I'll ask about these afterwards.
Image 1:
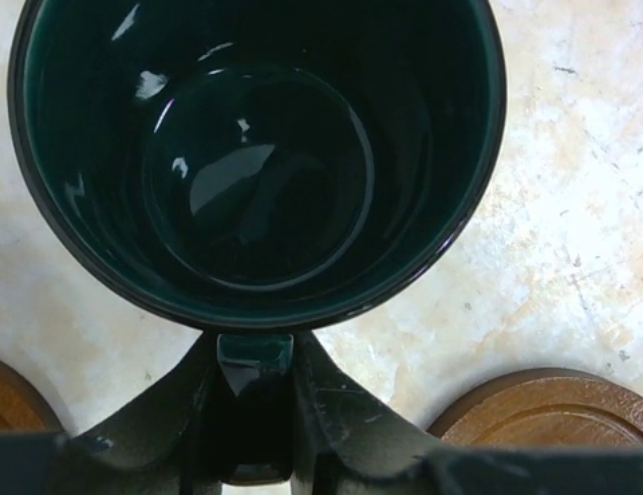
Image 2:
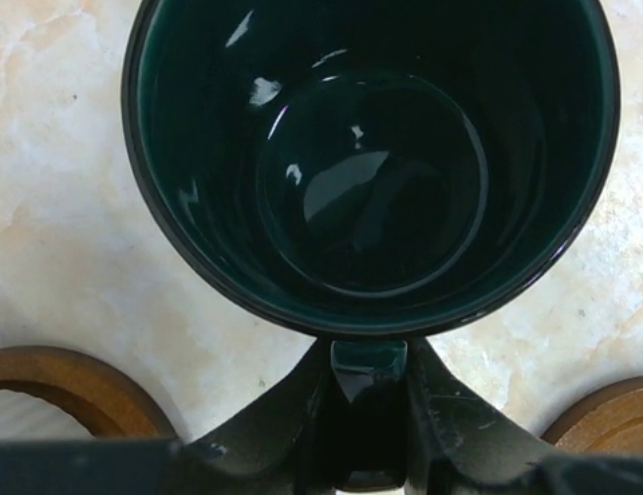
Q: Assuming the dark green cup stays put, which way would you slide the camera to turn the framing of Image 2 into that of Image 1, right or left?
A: right
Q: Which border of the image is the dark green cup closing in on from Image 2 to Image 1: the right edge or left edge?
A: left edge
